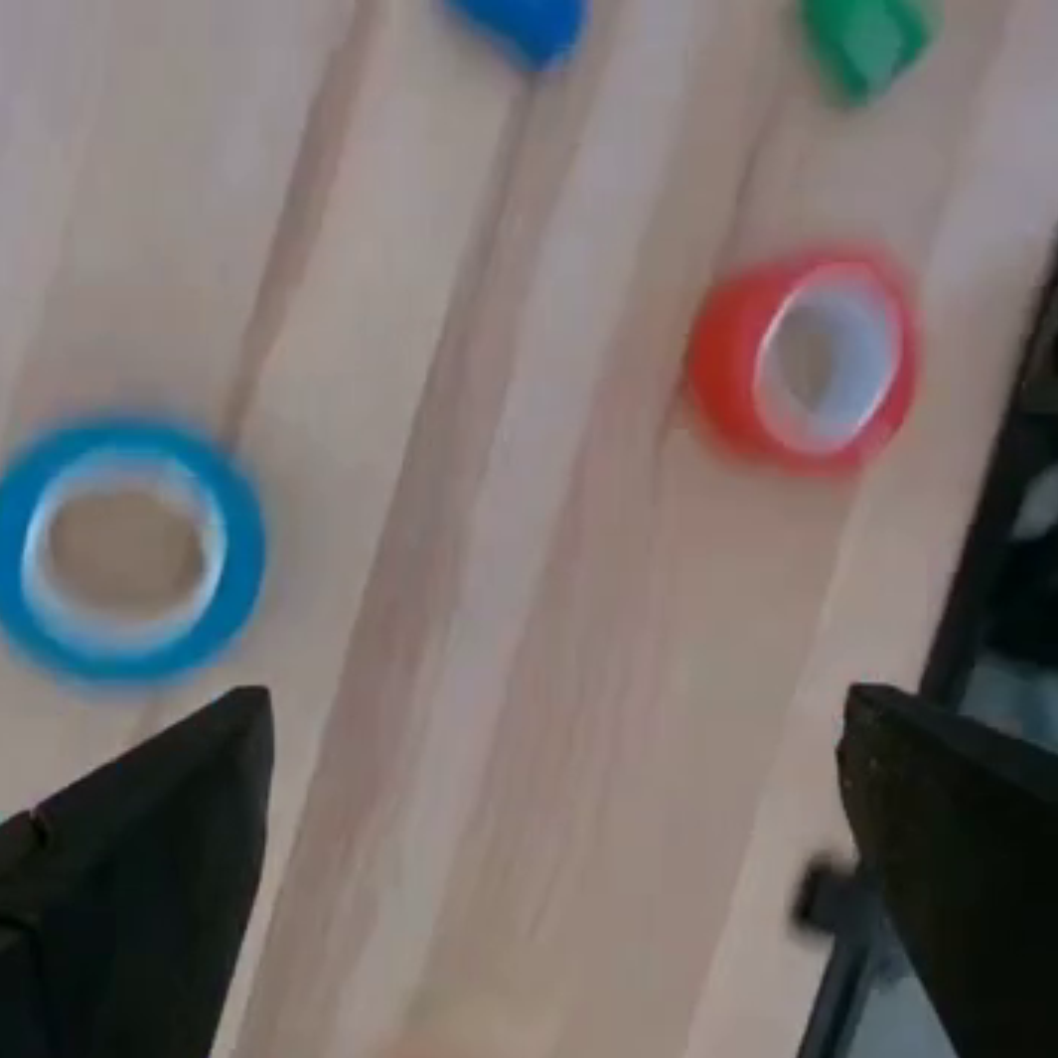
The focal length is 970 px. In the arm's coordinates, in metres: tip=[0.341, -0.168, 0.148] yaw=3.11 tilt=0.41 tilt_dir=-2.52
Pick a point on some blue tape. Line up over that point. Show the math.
Blue tape: at (96, 657)
Where the gripper would land: (310, 567)
Offset right in the image ≈ -0.052 m
Offset up in the image ≈ -0.016 m
Image right, in the arm's axes = (cos(yaw), sin(yaw)) = (cos(3.11), sin(3.11)) = (-1.000, 0.032)
Image up, in the arm's axes = (-sin(yaw), cos(yaw)) = (-0.032, -1.000)
Move = offset right × image right + offset up × image up = -0.052 × (-1.000, 0.032) + (-0.016) × (-0.032, -1.000) = (0.053, 0.014) m
Goal = tip + move = (0.341, -0.168) + (0.053, 0.014) = (0.394, -0.154) m
Length of the move = √(0.053² + 0.014²) = 0.055 m
Lined up already (within 0.02 m)? 0.055 ≥ 0.02, so no
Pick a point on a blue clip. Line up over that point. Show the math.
Blue clip: at (546, 46)
Where the gripper would land: (310, 567)
Offset right in the image ≈ 0.058 m
Offset up in the image ≈ 0.130 m
Image right, in the arm's axes = (cos(yaw), sin(yaw)) = (cos(3.11), sin(3.11)) = (-1.000, 0.032)
Image up, in the arm's axes = (-sin(yaw), cos(yaw)) = (-0.032, -1.000)
Move = offset right × image right + offset up × image up = 0.058 × (-1.000, 0.032) + 0.130 × (-0.032, -1.000) = (-0.062, -0.128) m
Goal = tip + move = (0.341, -0.168) + (-0.062, -0.128) = (0.279, -0.296) m
Length of the move = √((-0.062)² + (-0.128)²) = 0.142 m
Lined up already (within 0.02 m)? 0.142 ≥ 0.02, so no
